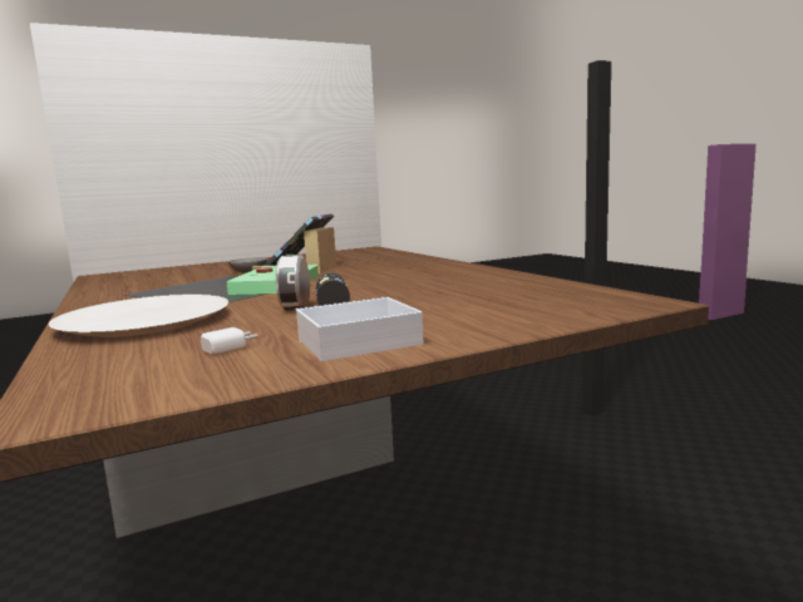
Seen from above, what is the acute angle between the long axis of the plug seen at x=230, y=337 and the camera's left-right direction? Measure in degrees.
41
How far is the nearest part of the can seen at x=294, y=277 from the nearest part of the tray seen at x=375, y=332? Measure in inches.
5
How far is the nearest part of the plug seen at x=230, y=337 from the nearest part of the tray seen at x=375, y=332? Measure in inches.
2
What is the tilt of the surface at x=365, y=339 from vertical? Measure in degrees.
0
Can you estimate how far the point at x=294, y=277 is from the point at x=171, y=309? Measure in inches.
9
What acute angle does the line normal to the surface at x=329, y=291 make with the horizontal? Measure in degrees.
1
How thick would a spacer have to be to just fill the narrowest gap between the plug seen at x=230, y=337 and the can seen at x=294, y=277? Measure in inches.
6
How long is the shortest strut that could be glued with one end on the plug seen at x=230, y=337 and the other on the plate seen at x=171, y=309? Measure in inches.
4
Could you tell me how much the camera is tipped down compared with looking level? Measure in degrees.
11
